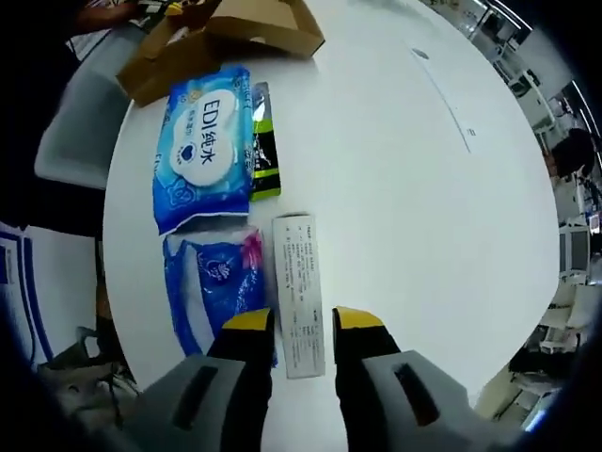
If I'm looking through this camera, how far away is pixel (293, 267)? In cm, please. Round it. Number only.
12
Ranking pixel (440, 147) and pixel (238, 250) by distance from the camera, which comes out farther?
pixel (440, 147)
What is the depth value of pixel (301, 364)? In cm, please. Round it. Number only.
11
